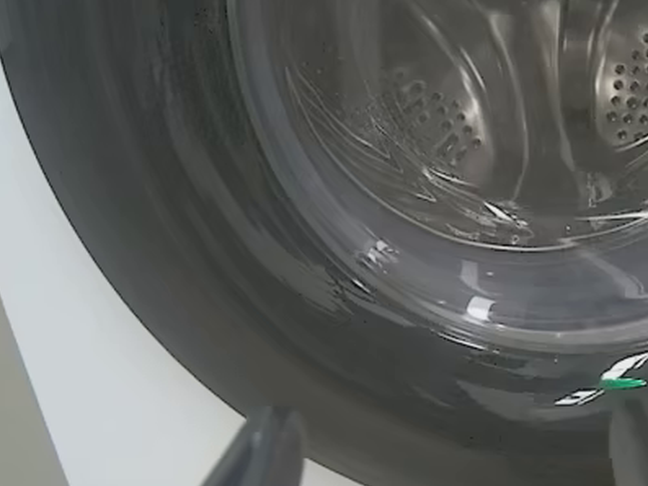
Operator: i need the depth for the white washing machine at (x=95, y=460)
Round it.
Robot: approximately 0.55 meters
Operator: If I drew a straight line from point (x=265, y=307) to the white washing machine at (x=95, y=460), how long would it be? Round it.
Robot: approximately 0.20 meters
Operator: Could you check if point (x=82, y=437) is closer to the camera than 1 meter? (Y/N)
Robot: Y
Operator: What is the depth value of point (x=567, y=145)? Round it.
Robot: approximately 0.43 meters
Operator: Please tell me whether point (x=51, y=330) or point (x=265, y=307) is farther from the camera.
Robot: point (x=51, y=330)
